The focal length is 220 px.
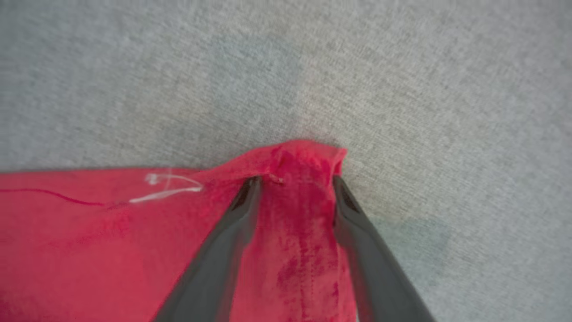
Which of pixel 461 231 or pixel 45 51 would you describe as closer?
pixel 45 51

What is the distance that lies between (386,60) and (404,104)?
0.069 ft

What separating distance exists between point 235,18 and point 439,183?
119 millimetres

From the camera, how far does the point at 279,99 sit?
9.7cm

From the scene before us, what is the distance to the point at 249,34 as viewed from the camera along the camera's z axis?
0.298 feet

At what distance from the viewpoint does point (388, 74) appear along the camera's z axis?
9.4 cm

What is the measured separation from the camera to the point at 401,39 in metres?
0.091

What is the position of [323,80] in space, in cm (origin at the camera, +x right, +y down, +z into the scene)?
(1.6, -3.5, 9.4)

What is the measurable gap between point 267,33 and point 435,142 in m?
0.090

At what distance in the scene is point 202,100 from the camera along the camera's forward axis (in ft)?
0.313

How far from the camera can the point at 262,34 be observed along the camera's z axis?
0.091 metres

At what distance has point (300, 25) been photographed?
90mm

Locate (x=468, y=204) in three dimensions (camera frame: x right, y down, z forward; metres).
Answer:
(0.090, 0.021, 0.105)

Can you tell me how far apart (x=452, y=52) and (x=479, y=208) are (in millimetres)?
76

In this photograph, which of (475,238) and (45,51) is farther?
(475,238)

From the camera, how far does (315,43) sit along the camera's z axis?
0.091 meters

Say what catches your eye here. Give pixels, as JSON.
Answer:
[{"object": "loose white thread", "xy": [161, 195]}, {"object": "garment", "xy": [112, 233]}]
